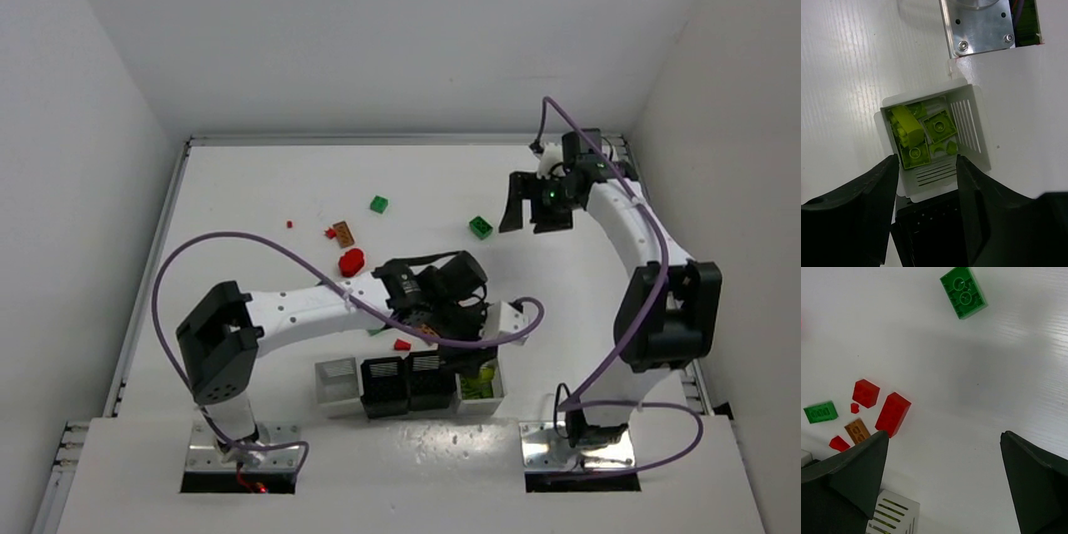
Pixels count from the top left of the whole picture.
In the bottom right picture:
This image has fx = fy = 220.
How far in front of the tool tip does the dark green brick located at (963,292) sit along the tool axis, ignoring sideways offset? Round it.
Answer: roughly 16cm
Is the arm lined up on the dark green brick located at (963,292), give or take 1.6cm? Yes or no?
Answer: no
